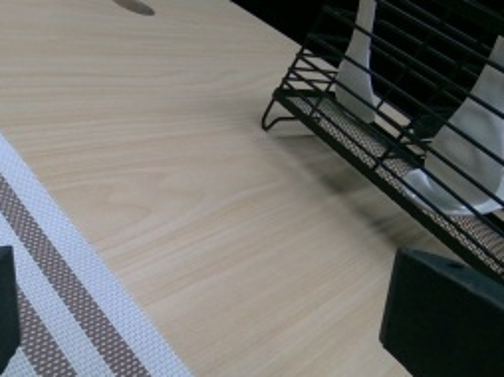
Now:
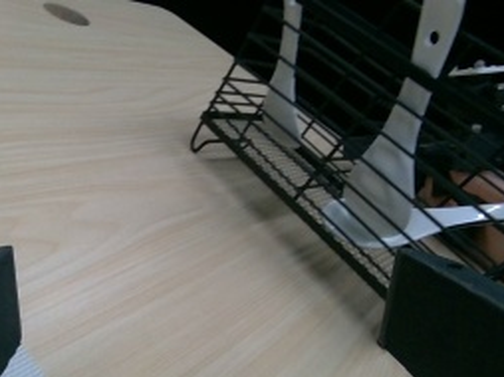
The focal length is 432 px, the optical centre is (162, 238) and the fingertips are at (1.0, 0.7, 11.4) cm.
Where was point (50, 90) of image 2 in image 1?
[127, 74]
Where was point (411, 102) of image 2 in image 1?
out of view
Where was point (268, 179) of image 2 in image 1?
[345, 151]
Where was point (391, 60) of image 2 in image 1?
[482, 18]
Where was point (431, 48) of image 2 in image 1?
out of view
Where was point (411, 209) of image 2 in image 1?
[503, 174]
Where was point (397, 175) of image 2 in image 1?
[488, 138]
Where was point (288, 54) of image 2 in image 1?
[365, 22]
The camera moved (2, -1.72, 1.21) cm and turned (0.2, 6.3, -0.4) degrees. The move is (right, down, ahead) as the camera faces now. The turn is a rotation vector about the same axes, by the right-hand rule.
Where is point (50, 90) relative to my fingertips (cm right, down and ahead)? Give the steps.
In image 1: (127, 74)
Lens distortion: small
With the camera's turn undone = (127, 74) rotated by (-0.2, -6.3, 0.4) degrees = (80, 73)
Parallax in x = 80 - 50 = 30 px
Pixels from centre = 80 - 162 = -82 px
Depth = (focal length · move right - pixels from centre · move ahead) / parallax = (432 · 2 - (-82) · 1.21) / 30 = (864 - (-99.22)) / 30 = 963.22 / 30 = 32.1 cm
Right of the camera = (x - centre x) · depth / focal length = (50 - 162) · 32.1 / 432 = -8.3 cm
Down from the camera = (y - centre y) · depth / focal length = (90 - 238) · 32.1 / 432 = -11.0 cm
From the fingertips = (right, down, depth) - fingertips = (-8.3, -11.0, 32.1) - (1.0, 0.7, 11.4) = (-9.3, -11.7, 20.7) cm
Between the fingers? no
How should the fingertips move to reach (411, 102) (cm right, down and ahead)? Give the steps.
In image 1: out of view, so can't triangulate
Depth ≈ 22.1 cm
Right of the camera ≈ 12.9 cm
Down from the camera ≈ -7.0 cm
From the fingertips = (right, down, depth) - fingertips = (12.9, -7.0, 22.1) - (1.0, 0.7, 11.4) = (11.9, -7.7, 10.7) cm
Between the fingers? no
